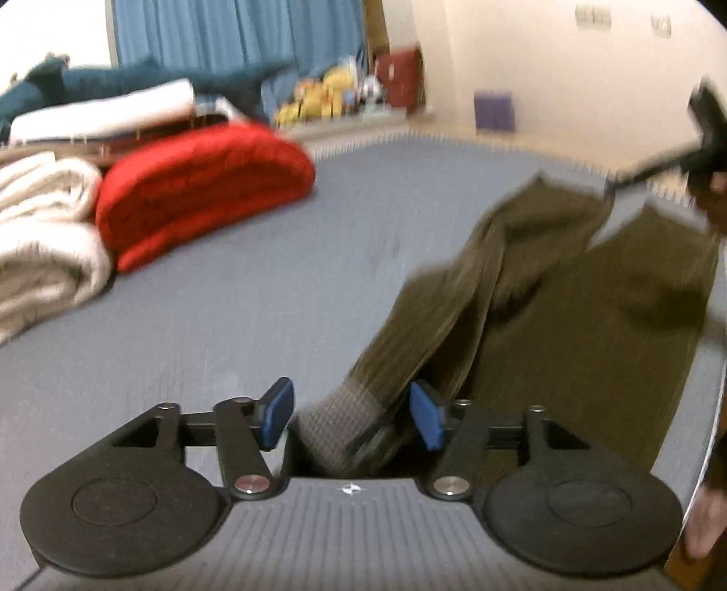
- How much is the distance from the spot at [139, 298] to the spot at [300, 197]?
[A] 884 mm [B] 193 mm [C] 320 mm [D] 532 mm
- [D]
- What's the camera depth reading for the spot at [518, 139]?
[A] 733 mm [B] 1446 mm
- [B]
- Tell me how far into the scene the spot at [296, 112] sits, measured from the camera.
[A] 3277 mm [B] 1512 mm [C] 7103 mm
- [B]
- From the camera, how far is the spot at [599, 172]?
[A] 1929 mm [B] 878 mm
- [B]
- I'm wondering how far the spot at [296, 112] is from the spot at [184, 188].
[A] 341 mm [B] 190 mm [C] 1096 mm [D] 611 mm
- [C]
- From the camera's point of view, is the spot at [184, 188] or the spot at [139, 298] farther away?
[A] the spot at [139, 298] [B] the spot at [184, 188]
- [B]
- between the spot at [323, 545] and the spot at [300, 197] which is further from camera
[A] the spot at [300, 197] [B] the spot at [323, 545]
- [A]
